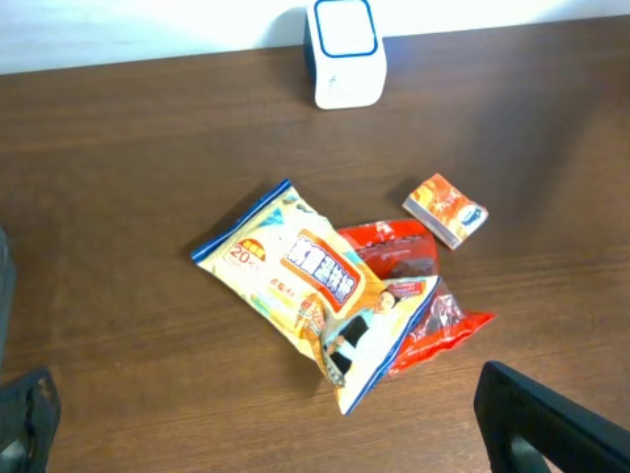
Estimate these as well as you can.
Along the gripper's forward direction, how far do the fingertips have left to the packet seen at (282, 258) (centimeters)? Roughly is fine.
That'd be 28 cm.

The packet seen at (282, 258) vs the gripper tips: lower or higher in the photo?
In the photo, the packet seen at (282, 258) appears higher than the gripper tips.

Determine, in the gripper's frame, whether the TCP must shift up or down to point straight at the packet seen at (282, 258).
The gripper should go down.

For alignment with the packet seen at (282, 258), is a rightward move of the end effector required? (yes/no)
Yes.

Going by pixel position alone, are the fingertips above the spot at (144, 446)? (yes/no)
Yes.

